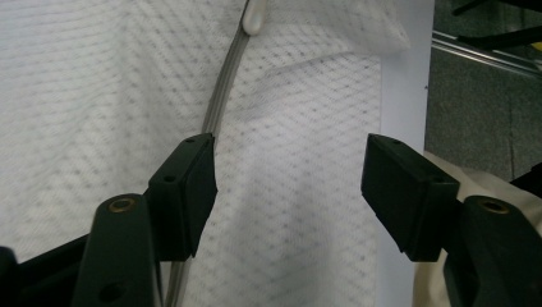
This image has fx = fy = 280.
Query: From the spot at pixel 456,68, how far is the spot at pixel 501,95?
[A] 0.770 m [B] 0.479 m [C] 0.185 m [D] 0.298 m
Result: C
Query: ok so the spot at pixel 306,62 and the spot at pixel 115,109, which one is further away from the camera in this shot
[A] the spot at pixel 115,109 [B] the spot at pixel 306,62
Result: B
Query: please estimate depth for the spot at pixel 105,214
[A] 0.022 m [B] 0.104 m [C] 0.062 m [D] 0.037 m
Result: C
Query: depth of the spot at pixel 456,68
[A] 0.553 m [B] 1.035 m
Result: B
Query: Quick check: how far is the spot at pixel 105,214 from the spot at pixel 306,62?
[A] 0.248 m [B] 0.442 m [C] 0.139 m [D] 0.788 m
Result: C
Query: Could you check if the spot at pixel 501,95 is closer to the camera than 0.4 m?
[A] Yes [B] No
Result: B
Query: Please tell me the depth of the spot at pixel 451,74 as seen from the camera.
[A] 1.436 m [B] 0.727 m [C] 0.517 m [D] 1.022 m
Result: D
